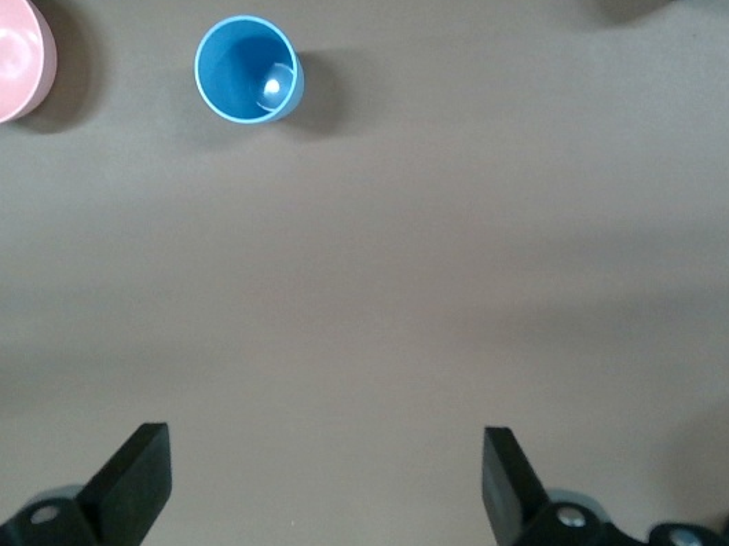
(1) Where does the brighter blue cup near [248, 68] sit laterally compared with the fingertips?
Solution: left: 9.3 centimetres
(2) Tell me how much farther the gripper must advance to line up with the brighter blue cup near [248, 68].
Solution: roughly 33.8 centimetres
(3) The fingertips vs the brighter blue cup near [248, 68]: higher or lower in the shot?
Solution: lower
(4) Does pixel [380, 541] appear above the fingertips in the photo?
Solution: no
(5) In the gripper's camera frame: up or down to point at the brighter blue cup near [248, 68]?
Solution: up
